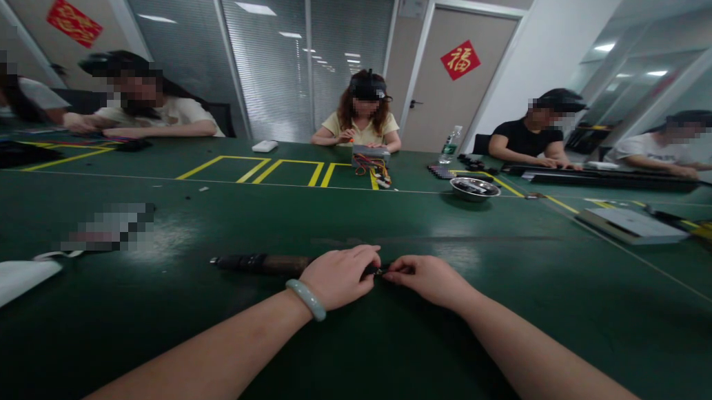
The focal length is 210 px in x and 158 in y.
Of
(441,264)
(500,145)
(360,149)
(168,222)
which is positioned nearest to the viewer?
(441,264)

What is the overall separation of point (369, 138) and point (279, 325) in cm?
119.3

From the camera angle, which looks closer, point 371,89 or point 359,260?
point 359,260

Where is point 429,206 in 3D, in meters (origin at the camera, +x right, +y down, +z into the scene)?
(0.220, 0.025, 0.625)

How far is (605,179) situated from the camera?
35.08 inches

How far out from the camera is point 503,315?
0.25m

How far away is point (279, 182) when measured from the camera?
28.13 inches

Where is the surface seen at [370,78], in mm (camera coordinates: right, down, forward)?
(68, -725, 926)

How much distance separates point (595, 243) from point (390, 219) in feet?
1.74

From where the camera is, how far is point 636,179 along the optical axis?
91.0cm

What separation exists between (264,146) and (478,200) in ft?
3.06

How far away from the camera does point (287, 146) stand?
1.17m

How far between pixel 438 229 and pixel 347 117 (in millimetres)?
960

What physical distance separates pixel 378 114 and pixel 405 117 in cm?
192.6

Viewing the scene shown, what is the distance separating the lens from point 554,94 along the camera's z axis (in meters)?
0.99

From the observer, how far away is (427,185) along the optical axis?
0.76 metres

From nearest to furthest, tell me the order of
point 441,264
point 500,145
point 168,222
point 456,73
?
point 441,264, point 168,222, point 500,145, point 456,73

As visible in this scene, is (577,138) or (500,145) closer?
(500,145)

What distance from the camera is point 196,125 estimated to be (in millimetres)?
1114

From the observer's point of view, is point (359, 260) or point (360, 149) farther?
point (360, 149)

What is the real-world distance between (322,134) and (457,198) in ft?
3.01

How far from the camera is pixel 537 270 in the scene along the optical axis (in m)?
0.41

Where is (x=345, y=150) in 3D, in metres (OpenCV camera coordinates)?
(-0.058, -0.399, 1.276)
